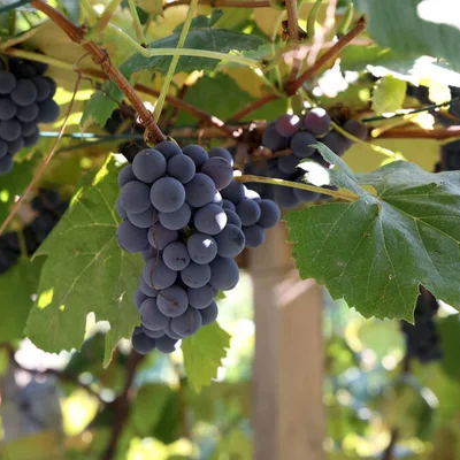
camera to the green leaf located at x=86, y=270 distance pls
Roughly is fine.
58cm

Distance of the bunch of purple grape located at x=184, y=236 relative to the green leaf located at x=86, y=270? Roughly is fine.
9cm

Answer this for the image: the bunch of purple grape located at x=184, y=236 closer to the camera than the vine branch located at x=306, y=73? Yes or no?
yes

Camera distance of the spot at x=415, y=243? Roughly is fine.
53cm

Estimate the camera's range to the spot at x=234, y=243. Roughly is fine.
50cm

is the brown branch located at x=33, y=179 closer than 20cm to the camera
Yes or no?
no

